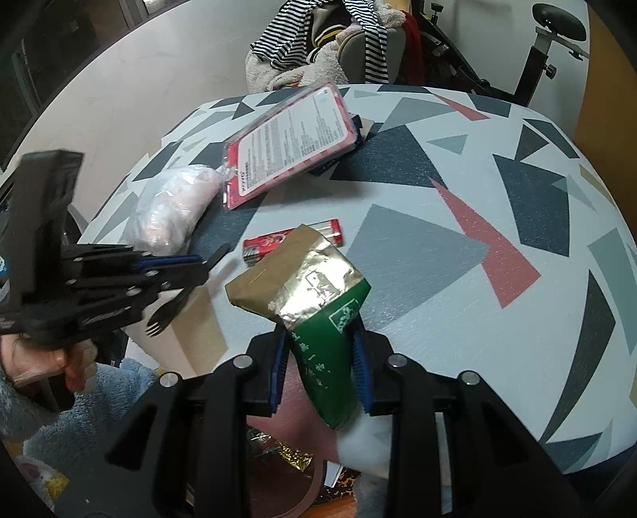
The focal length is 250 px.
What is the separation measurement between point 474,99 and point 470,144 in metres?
0.214

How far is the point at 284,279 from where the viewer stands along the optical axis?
0.102 meters

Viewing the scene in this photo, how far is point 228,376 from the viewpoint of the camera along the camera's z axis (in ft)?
0.225

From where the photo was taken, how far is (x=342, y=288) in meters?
0.097

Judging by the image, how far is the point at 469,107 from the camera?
30.5 centimetres

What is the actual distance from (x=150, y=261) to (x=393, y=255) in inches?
7.23

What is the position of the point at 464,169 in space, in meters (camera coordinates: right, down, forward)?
(0.155, -0.091, 0.215)

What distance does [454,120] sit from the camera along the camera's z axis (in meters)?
0.280

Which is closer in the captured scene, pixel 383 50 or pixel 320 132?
pixel 320 132

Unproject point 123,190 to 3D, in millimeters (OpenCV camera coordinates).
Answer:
(-422, -141, 392)

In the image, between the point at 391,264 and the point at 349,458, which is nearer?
the point at 349,458

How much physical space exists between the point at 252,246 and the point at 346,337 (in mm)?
126

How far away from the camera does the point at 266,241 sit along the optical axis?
198 millimetres

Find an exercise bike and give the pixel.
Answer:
(529,74)

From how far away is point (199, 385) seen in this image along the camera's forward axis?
6.9 centimetres

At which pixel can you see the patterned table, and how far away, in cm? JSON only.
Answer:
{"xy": [478, 191], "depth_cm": 19.4}

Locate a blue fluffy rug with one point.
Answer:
(100, 403)

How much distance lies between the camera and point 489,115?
28.2cm

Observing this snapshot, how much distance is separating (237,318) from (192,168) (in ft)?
0.558

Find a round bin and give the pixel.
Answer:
(287,474)

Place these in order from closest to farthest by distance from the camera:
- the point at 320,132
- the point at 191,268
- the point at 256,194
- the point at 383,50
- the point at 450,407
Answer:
1. the point at 450,407
2. the point at 191,268
3. the point at 320,132
4. the point at 256,194
5. the point at 383,50
